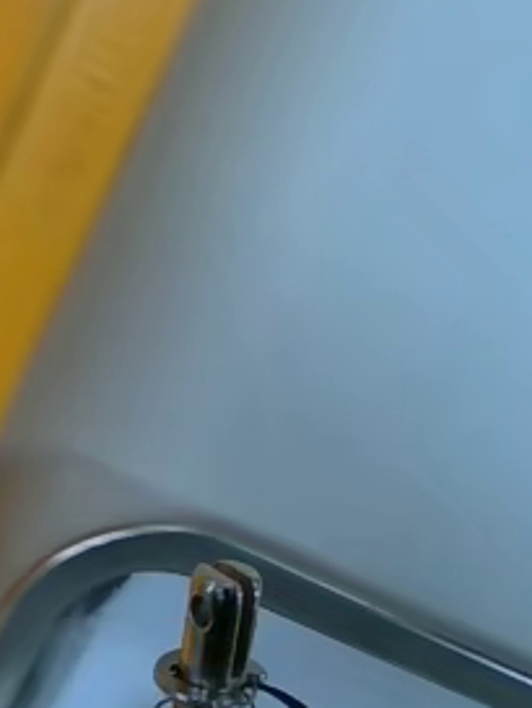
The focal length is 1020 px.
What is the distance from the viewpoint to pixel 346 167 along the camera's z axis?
24.1 centimetres

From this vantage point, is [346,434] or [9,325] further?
[346,434]

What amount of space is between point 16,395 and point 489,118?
12.7 cm

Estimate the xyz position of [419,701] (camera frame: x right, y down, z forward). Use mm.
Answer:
(42, 96, 278)

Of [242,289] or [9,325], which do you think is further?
[242,289]

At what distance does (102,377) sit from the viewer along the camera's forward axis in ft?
0.80

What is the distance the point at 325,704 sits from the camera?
27.3 cm

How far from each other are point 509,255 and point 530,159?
23 millimetres

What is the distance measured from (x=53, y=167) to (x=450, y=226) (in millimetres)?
115

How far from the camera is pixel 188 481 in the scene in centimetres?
25.2

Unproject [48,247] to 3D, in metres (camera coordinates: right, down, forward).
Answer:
(-0.036, -0.017, 0.166)

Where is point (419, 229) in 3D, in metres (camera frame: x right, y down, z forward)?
(0.036, -0.029, 0.248)

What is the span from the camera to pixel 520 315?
25.8 centimetres

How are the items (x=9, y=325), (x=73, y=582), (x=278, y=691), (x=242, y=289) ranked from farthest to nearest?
(x=278, y=691), (x=242, y=289), (x=73, y=582), (x=9, y=325)

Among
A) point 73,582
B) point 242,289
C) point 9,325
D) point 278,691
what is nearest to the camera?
point 9,325

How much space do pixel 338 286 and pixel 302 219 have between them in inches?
0.73

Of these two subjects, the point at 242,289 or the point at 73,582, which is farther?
the point at 242,289

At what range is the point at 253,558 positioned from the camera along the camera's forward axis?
0.747 ft

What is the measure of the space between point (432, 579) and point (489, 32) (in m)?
0.14

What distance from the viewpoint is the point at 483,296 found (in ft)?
0.84

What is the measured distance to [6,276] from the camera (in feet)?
0.54

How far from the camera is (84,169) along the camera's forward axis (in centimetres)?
16.4

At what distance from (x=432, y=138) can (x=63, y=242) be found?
4.28 inches
